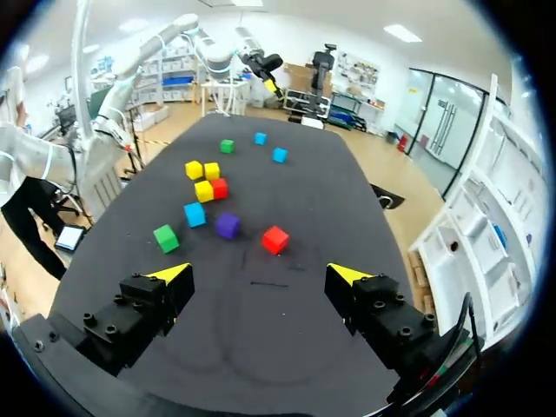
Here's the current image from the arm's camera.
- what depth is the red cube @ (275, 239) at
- approx. 28.9 cm
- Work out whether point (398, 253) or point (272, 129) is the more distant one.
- point (272, 129)
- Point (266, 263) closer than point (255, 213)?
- yep
